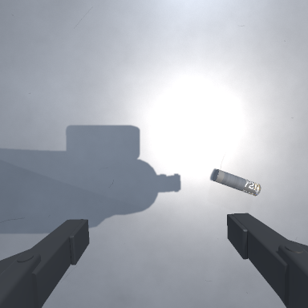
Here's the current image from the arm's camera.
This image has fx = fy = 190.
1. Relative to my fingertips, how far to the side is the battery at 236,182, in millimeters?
Right: 88mm.
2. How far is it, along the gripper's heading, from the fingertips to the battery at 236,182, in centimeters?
10.8cm.
